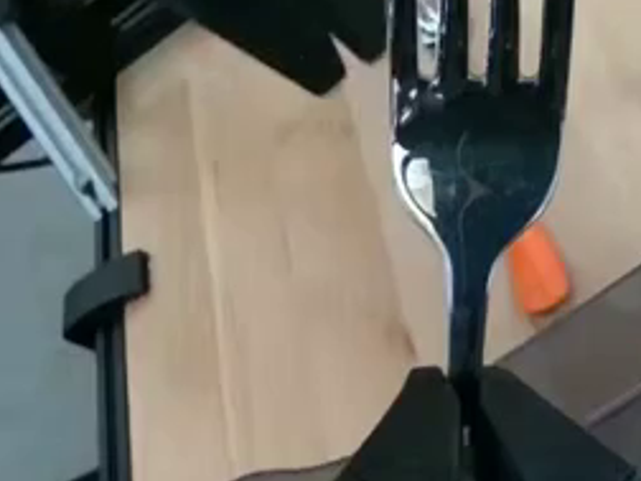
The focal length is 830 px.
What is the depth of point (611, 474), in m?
0.07
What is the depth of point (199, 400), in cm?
36.7
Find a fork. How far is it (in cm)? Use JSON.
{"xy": [471, 123], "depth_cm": 10.7}
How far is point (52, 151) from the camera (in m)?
0.46
